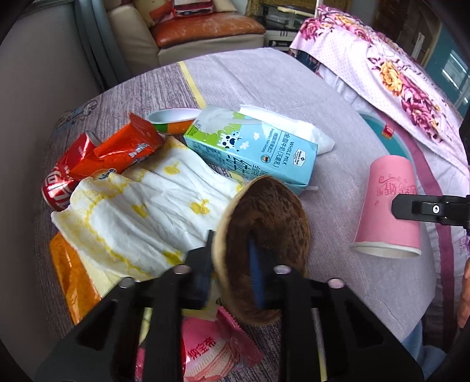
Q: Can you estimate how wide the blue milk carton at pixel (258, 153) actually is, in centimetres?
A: 5.7 centimetres wide.
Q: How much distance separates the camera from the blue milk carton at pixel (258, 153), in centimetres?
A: Somewhere near 15.2 centimetres.
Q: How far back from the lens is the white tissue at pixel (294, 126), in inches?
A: Depth: 7.5 inches.
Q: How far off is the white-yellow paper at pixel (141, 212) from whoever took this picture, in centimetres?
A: Its depth is about 12.6 centimetres.
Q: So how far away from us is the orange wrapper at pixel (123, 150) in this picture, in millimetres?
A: The camera is 136 millimetres from the orange wrapper at pixel (123, 150).
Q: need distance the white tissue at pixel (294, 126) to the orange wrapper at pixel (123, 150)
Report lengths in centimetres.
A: Straight line: 18.1 centimetres.
